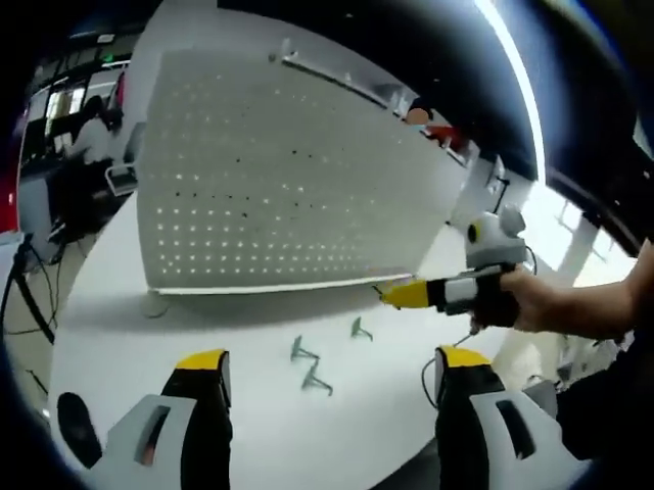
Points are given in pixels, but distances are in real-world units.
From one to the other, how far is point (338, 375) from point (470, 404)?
0.907ft

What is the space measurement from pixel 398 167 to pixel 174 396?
440 mm

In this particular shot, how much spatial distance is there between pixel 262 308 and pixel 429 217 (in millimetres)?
463

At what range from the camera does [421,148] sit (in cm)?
38.5

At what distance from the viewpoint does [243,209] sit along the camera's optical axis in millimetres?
293

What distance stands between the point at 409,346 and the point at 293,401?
0.253 meters

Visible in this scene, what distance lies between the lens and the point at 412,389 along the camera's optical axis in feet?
0.952

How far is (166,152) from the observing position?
0.192m

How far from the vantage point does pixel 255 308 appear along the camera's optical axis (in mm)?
353

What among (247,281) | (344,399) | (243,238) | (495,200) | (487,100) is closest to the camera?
(344,399)

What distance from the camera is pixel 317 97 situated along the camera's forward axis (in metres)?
0.245

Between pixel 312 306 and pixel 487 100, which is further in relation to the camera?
pixel 487 100

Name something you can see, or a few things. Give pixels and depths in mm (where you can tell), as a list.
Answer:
- black mouse [72,444]
- white perforated mounting plate [266,184]: 289 mm
- white table [235,337]: 287 mm

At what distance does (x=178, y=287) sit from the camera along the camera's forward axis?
0.299 m

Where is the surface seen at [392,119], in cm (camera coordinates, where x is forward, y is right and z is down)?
(31.8, 10.8, -22.6)

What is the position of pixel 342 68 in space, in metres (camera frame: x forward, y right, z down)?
(2.171, 0.166, -2.445)

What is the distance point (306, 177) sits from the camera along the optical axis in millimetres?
312

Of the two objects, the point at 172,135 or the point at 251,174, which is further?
the point at 251,174
